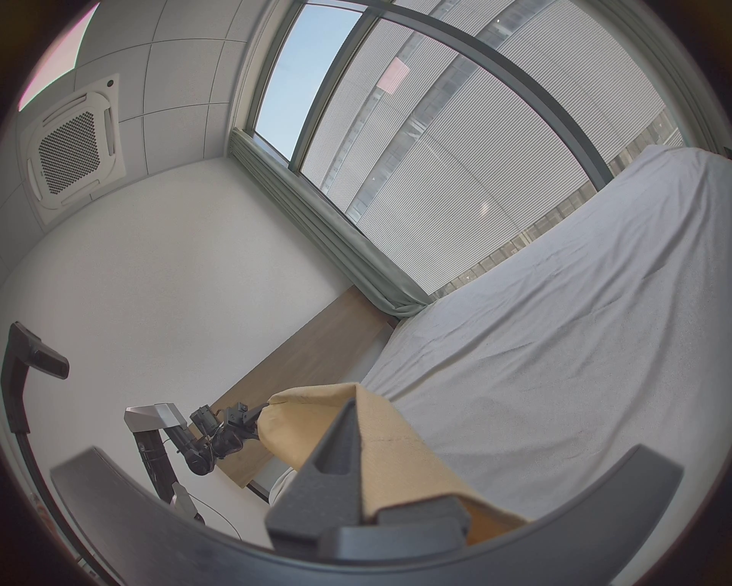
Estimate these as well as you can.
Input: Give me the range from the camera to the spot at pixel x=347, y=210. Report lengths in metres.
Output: 1.49m.
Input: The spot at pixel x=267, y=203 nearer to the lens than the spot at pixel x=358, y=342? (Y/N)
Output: N.
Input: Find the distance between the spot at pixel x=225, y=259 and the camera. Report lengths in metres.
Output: 1.19m.
